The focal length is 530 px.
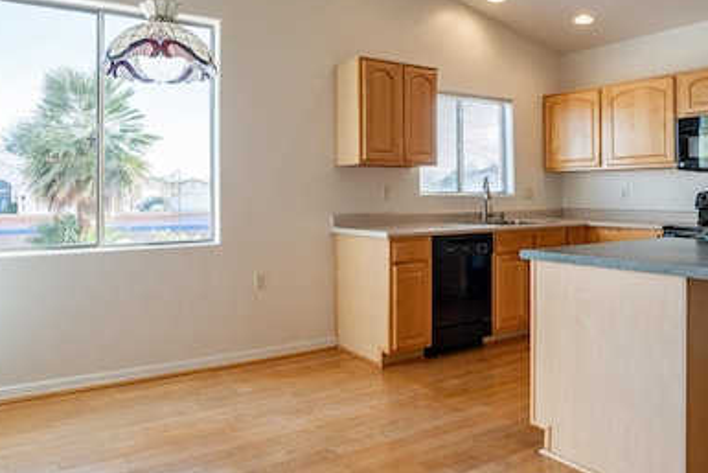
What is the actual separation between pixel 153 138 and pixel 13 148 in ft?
2.88

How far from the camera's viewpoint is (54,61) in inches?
120

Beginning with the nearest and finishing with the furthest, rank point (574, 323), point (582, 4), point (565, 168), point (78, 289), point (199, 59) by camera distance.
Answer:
1. point (199, 59)
2. point (574, 323)
3. point (78, 289)
4. point (582, 4)
5. point (565, 168)

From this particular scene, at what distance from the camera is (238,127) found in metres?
3.70

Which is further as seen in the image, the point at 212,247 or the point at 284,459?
the point at 212,247

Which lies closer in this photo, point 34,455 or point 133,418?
point 34,455

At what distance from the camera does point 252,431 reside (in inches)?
110

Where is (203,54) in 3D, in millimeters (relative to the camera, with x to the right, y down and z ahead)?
(-657, -791, 2154)

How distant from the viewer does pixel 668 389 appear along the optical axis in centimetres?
228

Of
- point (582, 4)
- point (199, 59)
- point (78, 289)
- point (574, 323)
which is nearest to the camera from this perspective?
point (199, 59)

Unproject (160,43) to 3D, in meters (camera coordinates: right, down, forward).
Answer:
(-0.81, -0.81, 2.06)

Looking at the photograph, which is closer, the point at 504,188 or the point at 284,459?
the point at 284,459

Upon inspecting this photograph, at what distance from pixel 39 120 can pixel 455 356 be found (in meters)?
3.40

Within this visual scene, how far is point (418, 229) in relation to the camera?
4.12m

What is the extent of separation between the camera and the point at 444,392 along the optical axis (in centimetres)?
347

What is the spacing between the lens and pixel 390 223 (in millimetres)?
4586

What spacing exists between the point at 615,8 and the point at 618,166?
1415 mm

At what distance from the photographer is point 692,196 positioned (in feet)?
16.7

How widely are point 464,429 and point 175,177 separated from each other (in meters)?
2.39

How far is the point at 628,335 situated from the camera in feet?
7.84

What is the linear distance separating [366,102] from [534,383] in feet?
7.37

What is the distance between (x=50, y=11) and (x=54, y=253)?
1540mm

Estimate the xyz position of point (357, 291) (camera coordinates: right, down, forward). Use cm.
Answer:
(0, 41, 411)
